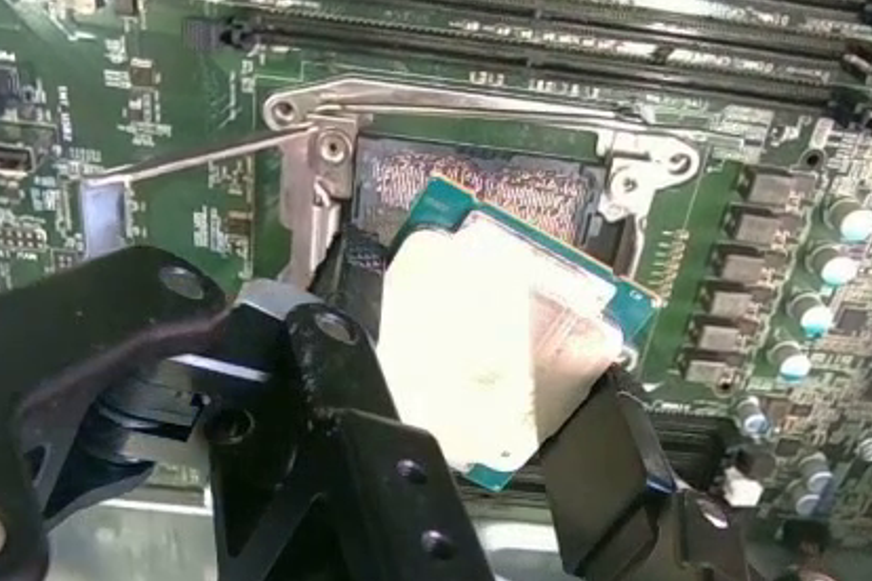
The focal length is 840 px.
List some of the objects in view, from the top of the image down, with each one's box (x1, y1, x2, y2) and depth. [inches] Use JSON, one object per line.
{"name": "black RAM slot", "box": [185, 11, 830, 114], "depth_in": 6.8}
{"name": "cylindrical capacitor", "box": [809, 244, 859, 286], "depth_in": 8.1}
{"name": "cylindrical capacitor", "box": [788, 293, 834, 339], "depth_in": 8.4}
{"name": "cylindrical capacitor", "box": [769, 341, 811, 381], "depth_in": 8.7}
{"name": "cylindrical capacitor", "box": [733, 396, 771, 440], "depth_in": 9.2}
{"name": "cylindrical capacitor", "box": [798, 453, 834, 495], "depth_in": 9.8}

